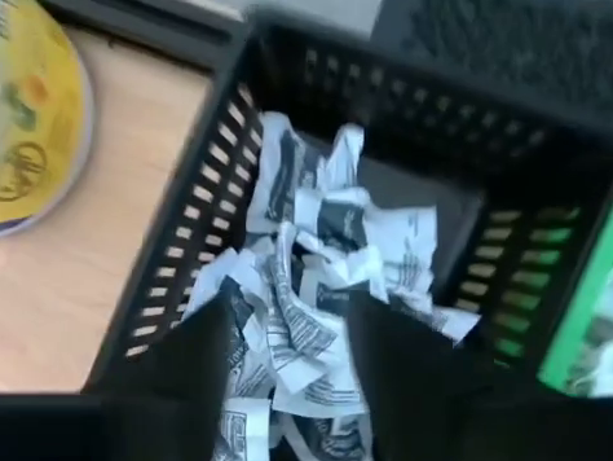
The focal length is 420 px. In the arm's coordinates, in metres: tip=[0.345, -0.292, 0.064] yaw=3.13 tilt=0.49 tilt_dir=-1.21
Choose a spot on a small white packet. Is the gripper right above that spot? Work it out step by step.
Small white packet: at (241, 447)
Spot straight below the gripper: (296, 300)
Error right in the image ≈ -0.018 m
Error up in the image ≈ -0.047 m
Image right, in the arm's axes = (cos(yaw), sin(yaw)) = (cos(3.13), sin(3.13)) = (-1.000, 0.012)
Image up, in the arm's axes = (-sin(yaw), cos(yaw)) = (-0.012, -1.000)
Move = error right × image right + error up × image up = -0.018 × (-1.000, 0.012) + (-0.047) × (-0.012, -1.000) = (0.019, 0.047) m
Goal = tip + move = (0.345, -0.292) + (0.019, 0.047) = (0.364, -0.245) m
Distance to move = √(0.019² + 0.047²) = 0.051 m
Lined up (within 0.02 m)? 0.051 ≥ 0.02, so no
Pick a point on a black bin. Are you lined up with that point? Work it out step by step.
Black bin: at (483, 150)
Spot straight below the gripper: (296, 300)
Error right in the image ≈ 0.059 m
Error up in the image ≈ 0.048 m
Image right, in the arm's axes = (cos(yaw), sin(yaw)) = (cos(3.13), sin(3.13)) = (-1.000, 0.012)
Image up, in the arm's axes = (-sin(yaw), cos(yaw)) = (-0.012, -1.000)
Move = error right × image right + error up × image up = 0.059 × (-1.000, 0.012) + 0.048 × (-0.012, -1.000) = (-0.060, -0.047) m
Goal = tip + move = (0.345, -0.292) + (-0.060, -0.047) = (0.285, -0.339) m
Distance to move = √((-0.060)² + (-0.047)²) = 0.076 m
Lined up (within 0.02 m)? 0.076 ≥ 0.02, so no
